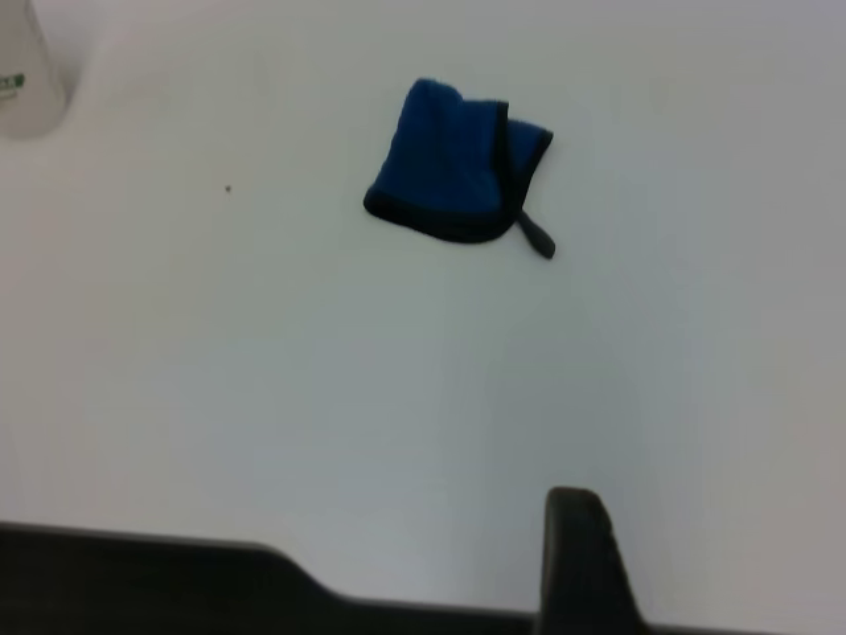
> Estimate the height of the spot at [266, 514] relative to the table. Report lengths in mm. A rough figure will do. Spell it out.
Zero millimetres.
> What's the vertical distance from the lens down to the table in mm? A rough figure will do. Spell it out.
Four hundred sixty-six millimetres.
